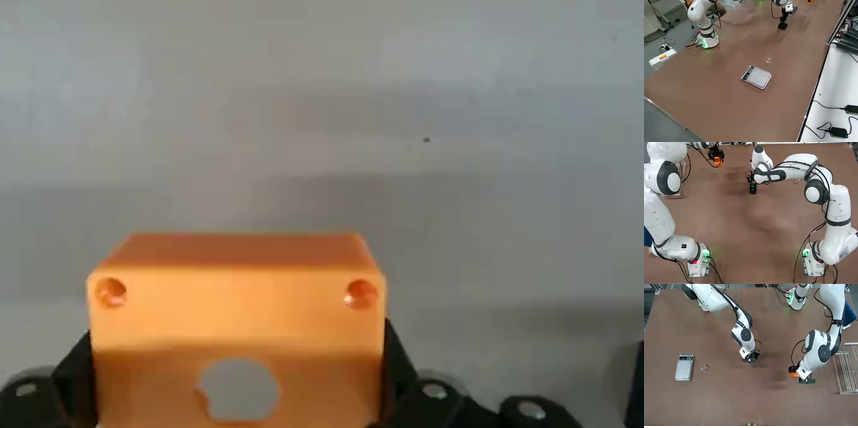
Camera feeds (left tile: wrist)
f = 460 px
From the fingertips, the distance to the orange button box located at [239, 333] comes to 4.0 cm.
